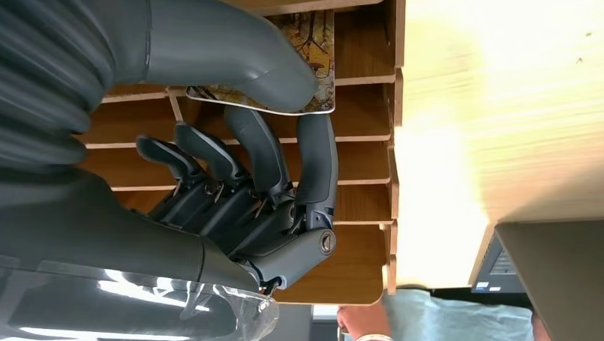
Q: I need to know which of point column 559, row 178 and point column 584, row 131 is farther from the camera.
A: My answer is point column 559, row 178.
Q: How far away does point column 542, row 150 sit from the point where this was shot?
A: 28.3cm.
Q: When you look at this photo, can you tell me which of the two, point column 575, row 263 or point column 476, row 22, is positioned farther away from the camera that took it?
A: I think point column 575, row 263.
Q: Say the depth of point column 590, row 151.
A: It's 28.1cm away.
